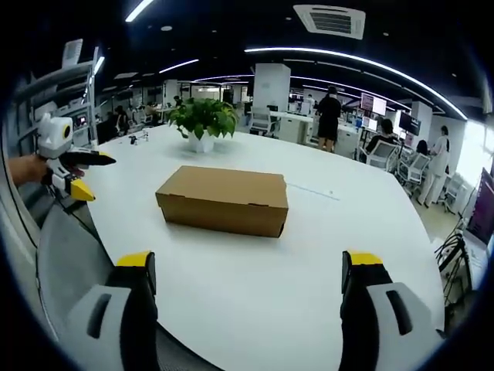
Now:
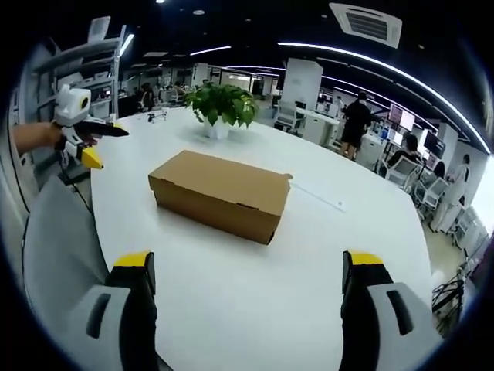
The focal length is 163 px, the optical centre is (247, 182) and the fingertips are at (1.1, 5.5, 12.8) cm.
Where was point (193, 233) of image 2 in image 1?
[204, 239]
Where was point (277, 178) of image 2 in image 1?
[275, 178]
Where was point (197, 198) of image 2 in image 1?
[206, 206]
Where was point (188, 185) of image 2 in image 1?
[198, 196]
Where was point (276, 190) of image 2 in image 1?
[277, 188]
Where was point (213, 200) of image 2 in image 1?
[224, 205]
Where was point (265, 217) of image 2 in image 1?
[274, 212]
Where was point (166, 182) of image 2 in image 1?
[175, 196]
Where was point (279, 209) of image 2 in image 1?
[284, 203]
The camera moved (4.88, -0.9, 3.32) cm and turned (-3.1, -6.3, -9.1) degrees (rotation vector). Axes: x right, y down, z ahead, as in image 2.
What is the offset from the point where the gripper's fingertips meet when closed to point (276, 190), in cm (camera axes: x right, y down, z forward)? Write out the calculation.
Same point in image 1: (277, 188)
Lens distortion: small
With the camera's turn undone = (277, 188) rotated by (3.1, 6.3, 9.1) degrees = (295, 185)
Shift in x = 295 - 276 = 19 px
Pixels from centre = 295 - 247 = 48 px
Depth = (focal length × move right - pixels from centre × move ahead) / shift = (163 × 4.88 - 48 × 3.32) / 19 = (795.44 - 159.36) / 19 = 636.08 / 19 = 33.5 cm
Right of the camera = (x - centre x) × depth / focal length = (276 - 247) × 33.5 / 163 = 6.0 cm
Down from the camera = (y - centre y) × depth / focal length = (190 - 182) × 33.5 / 163 = 1.6 cm
Offset = (right, down, depth) - fingertips = (6.0, 1.6, 33.5) - (1.1, 5.5, 12.8) = (4.9, -3.9, 20.7) cm
Between the fingers? no
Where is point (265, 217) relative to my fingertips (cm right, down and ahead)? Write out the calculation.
Same point in image 1: (274, 212)
Lens distortion: small
With the camera's turn undone = (274, 212) rotated by (3.1, 6.3, 9.1) degrees = (288, 209)
Shift in x = 288 - 265 = 23 px
Pixels from centre = 288 - 247 = 41 px
Depth = (focal length × move right - pixels from centre × move ahead) / shift = (163 × 4.88 - 41 × 3.32) / 23 = (795.44 - 136.12) / 23 = 659.32 / 23 = 28.7 cm
Right of the camera = (x - centre x) × depth / focal length = (265 - 247) × 28.7 / 163 = 3.2 cm
Down from the camera = (y - centre y) × depth / focal length = (217 - 182) × 28.7 / 163 = 6.2 cm
Offset = (right, down, depth) - fingertips = (3.2, 6.2, 28.7) - (1.1, 5.5, 12.8) = (2.1, 0.7, 15.9) cm
Between the fingers? no
